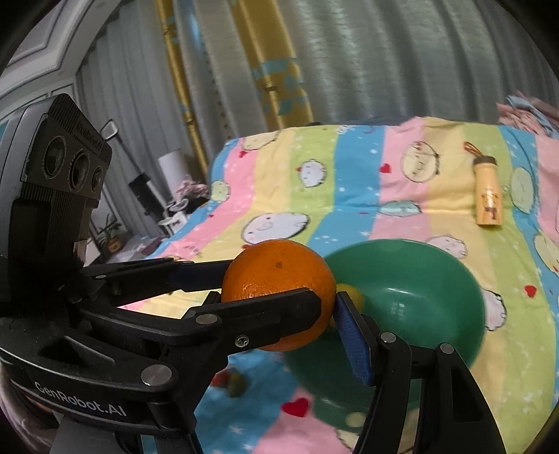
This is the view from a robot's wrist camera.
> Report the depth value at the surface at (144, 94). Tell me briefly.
Estimated at 41.7 inches.
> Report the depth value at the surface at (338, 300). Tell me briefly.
Estimated at 4.2 inches.
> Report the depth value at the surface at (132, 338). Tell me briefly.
Estimated at 2.0 inches.
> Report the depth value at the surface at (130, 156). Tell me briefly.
Estimated at 45.4 inches.
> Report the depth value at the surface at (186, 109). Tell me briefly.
Estimated at 40.0 inches.
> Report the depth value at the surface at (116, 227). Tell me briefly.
Estimated at 78.1 inches.
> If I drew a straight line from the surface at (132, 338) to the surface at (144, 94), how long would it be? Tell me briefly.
Best guess: 68.0 inches.
